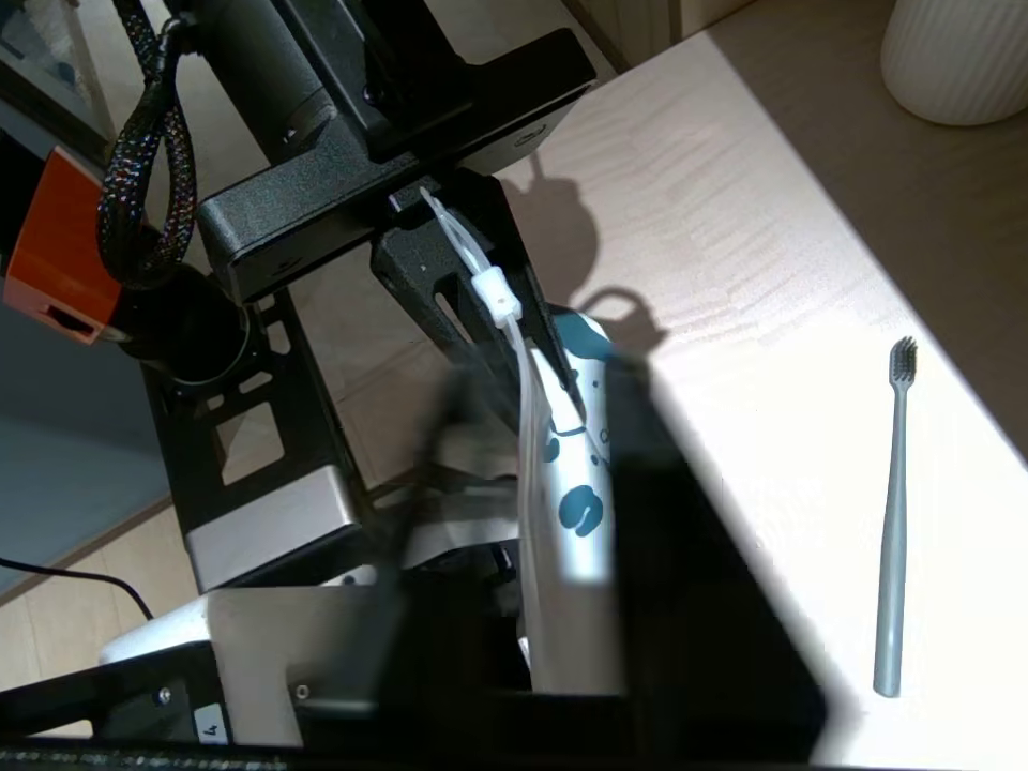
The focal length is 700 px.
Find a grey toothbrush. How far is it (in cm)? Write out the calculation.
Location: (891, 513)
Endpoints: (886, 697), (904, 338)
Size in the image = √((904 - 886)² + (697 - 338)²) = 359 px
Real size ≈ 17.9 cm
Distance = focal length · real size / size in the image = 700 · 17.9 / 359 = 34.9 cm
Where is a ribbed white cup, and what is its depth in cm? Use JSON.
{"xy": [976, 54], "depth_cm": 34.9}
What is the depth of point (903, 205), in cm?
39.0
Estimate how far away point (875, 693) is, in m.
0.326
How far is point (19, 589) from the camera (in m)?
1.429
